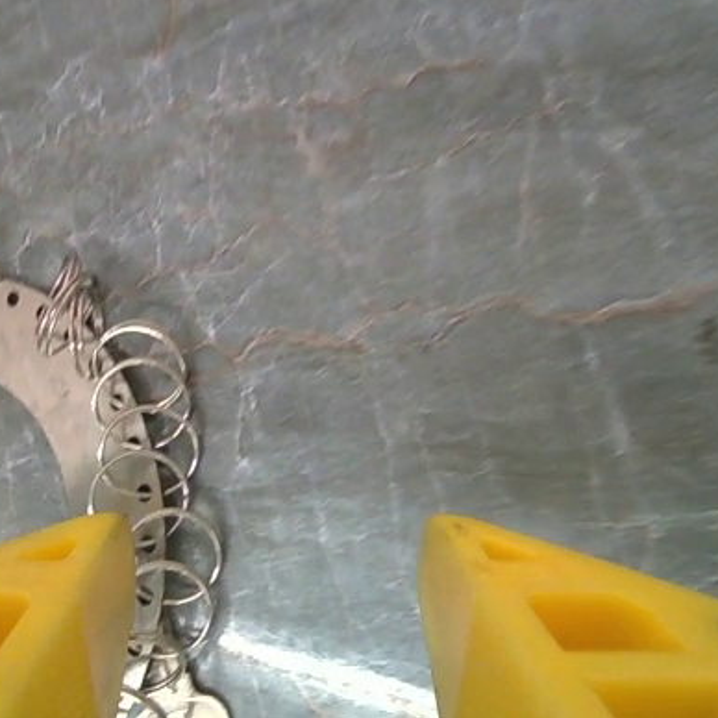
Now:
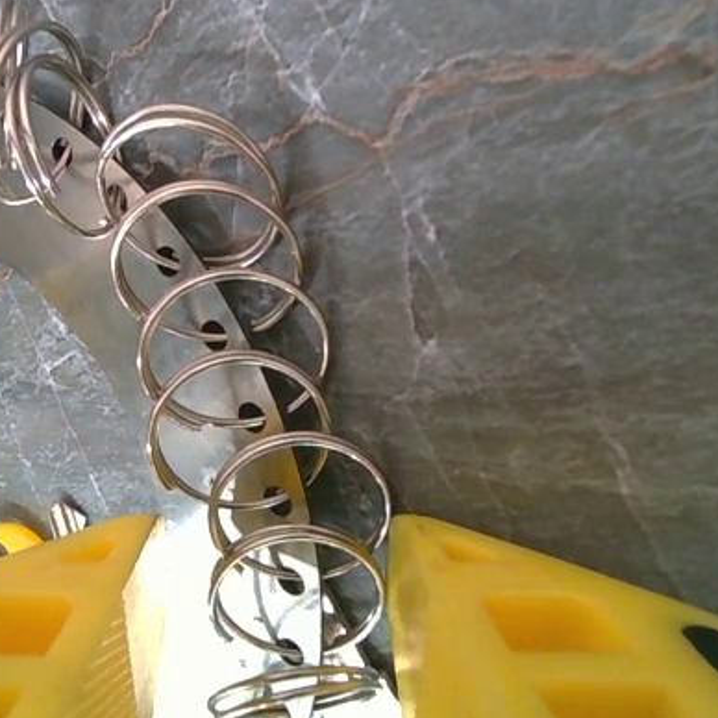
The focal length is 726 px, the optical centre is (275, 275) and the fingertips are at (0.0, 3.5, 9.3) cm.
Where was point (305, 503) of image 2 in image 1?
[165, 547]
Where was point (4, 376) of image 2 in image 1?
out of view
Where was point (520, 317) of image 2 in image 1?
[286, 448]
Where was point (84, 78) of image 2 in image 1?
[97, 300]
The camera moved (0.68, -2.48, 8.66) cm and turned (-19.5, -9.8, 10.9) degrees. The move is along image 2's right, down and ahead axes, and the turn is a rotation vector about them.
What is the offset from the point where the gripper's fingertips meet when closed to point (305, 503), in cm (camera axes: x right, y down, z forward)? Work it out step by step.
Same point in image 1: (165, 547)
Lens distortion: small
With the camera's turn undone = (165, 547) rotated by (19.5, 9.8, -10.9) degrees = (320, 291)
Parallax in y = 291 - 503 = -212 px
Pixels from centre = 291 - 275 = 16 px
Depth = (focal length * move down - pixels from centre * move ahead) / parallax = (726 * (-2.48) - 16 * 8.66) / (-212) = (-1800.48 - 138.56) / (-212) = -1939.04 / (-212) = 9.1 cm
Right of the camera = (x - centre x) * depth / focal length = (305 - 275) * 9.1 / 726 = 0.4 cm
Down from the camera = (y - centre y) * depth / focal length = (503 - 275) * 9.1 / 726 = 2.9 cm
Offset = (right, down, depth) - fingertips = (0.4, 2.9, 9.1) - (0.0, 3.5, 9.3) = (0.4, -0.6, -0.2) cm
Between the fingers? yes
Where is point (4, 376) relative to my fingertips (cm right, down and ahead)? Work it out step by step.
Same point in image 1: out of view, so can't triangulate
Estimated depth ~ 13.4 cm
Right of the camera = (x - centre x) * depth / focal length = (4 - 275) * 13.4 / 726 = -5.0 cm
Down from the camera = (y - centre y) * depth / focal length = (376 - 275) * 13.4 / 726 = 1.9 cm
Offset = (right, down, depth) - fingertips = (-5.0, 1.9, 13.4) - (0.0, 3.5, 9.3) = (-5.0, -1.6, 4.1) cm
Between the fingers? no
